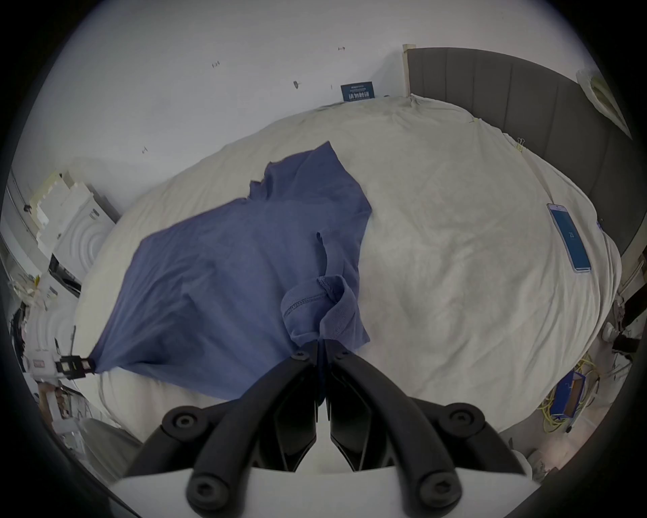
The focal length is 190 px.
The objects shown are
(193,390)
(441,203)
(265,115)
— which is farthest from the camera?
(265,115)

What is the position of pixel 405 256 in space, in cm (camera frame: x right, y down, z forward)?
(10.1, -0.3, 22.3)

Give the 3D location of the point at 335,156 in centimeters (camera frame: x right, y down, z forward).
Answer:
(2.3, -20.8, 35.4)

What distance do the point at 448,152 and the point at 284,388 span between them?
0.48 metres

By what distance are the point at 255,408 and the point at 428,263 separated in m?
0.23

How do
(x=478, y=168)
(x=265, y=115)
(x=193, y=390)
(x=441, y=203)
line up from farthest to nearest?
(x=265, y=115), (x=478, y=168), (x=441, y=203), (x=193, y=390)

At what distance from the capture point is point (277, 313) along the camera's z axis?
0.21 meters

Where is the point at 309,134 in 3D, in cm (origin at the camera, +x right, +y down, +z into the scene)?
(-4.6, -40.2, 52.9)

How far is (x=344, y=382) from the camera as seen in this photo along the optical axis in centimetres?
7.0

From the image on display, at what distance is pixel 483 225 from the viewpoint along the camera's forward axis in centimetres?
21.5

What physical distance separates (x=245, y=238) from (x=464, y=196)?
36.7 cm

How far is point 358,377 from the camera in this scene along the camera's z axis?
6.7 centimetres

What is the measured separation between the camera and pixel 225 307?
235mm

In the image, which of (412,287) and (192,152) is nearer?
(412,287)

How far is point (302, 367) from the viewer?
0.08m

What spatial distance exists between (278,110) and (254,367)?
1.09m

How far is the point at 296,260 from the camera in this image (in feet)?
0.81

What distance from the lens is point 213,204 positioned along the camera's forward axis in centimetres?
40.1

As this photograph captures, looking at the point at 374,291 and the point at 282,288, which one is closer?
the point at 374,291

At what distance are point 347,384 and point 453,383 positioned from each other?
15.2cm

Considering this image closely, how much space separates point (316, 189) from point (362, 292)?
0.20 m

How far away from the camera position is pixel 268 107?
2.484 ft

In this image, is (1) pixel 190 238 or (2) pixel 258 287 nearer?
(2) pixel 258 287
